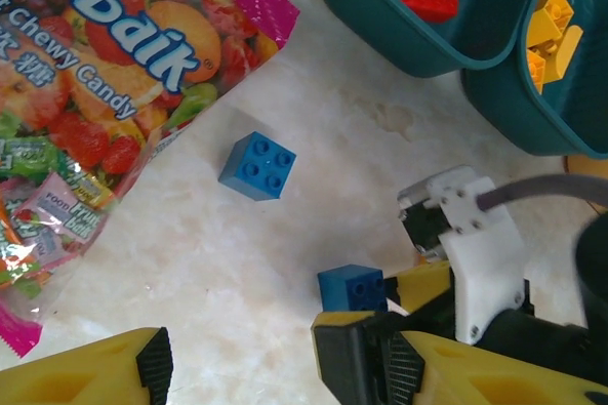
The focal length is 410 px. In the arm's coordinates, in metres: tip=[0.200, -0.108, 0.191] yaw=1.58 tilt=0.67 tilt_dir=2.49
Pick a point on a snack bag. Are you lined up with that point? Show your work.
Snack bag: at (92, 54)
Where the gripper would land, going straight down: (156, 270)
Error right in the image ≈ -0.042 m
Error up in the image ≈ 0.113 m
Image right, in the arm's axes = (cos(yaw), sin(yaw)) = (cos(1.58), sin(1.58)) = (-0.009, 1.000)
Image up, in the arm's axes = (-sin(yaw), cos(yaw)) = (-1.000, -0.009)
Move = error right × image right + error up × image up = -0.042 × (-0.009, 1.000) + 0.113 × (-1.000, -0.009) = (-0.113, -0.043) m
New position = tip + move = (0.200, -0.108) + (-0.113, -0.043) = (0.087, -0.151) m
Length of the move = √((-0.113)² + (-0.043)²) = 0.121 m
Lined up (within 0.02 m)? 0.121 ≥ 0.02, so no
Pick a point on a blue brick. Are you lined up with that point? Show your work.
Blue brick: at (256, 170)
Where the gripper would land, going straight down: (156, 270)
Error right in the image ≈ 0.051 m
Error up in the image ≈ 0.063 m
Image right, in the arm's axes = (cos(yaw), sin(yaw)) = (cos(1.58), sin(1.58)) = (-0.009, 1.000)
Image up, in the arm's axes = (-sin(yaw), cos(yaw)) = (-1.000, -0.009)
Move = error right × image right + error up × image up = 0.051 × (-0.009, 1.000) + 0.063 × (-1.000, -0.009) = (-0.063, 0.050) m
New position = tip + move = (0.200, -0.108) + (-0.063, 0.050) = (0.137, -0.058) m
Length of the move = √((-0.063)² + 0.050²) = 0.080 m
Lined up (within 0.02 m)? 0.080 ≥ 0.02, so no
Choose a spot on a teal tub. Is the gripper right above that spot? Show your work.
Teal tub: at (529, 121)
Where the gripper would land, going straight down: (156, 270)
Error right in the image ≈ 0.295 m
Error up in the image ≈ 0.119 m
Image right, in the arm's axes = (cos(yaw), sin(yaw)) = (cos(1.58), sin(1.58)) = (-0.009, 1.000)
Image up, in the arm's axes = (-sin(yaw), cos(yaw)) = (-1.000, -0.009)
Move = error right × image right + error up × image up = 0.295 × (-0.009, 1.000) + 0.119 × (-1.000, -0.009) = (-0.122, 0.294) m
New position = tip + move = (0.200, -0.108) + (-0.122, 0.294) = (0.078, 0.186) m
Length of the move = √((-0.122)² + 0.294²) = 0.318 m
Lined up (within 0.02 m)? 0.318 ≥ 0.02, so no
